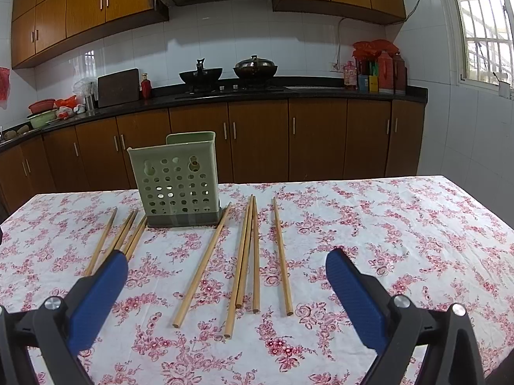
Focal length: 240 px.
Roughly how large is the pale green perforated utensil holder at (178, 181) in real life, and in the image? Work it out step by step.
Physical size: about 15.4 cm
Edges: (170, 134), (180, 226)
Size in the image = sqrt((180 - 170)^2 + (226 - 134)^2) = 93 px
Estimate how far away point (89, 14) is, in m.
1.264
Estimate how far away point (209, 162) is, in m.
0.343
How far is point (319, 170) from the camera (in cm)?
155.9
